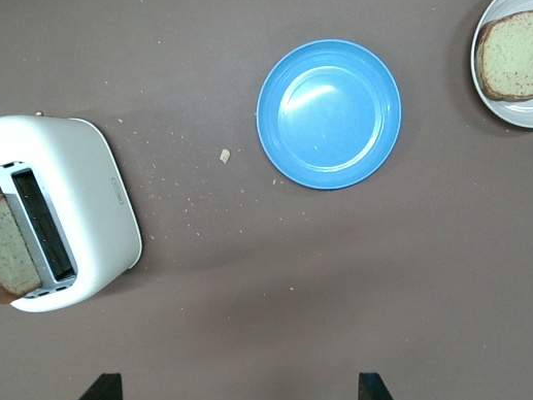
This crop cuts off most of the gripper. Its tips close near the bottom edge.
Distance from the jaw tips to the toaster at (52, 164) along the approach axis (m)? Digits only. 0.276
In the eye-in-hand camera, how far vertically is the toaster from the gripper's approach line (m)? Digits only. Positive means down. -0.110
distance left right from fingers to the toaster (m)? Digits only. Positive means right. -0.223
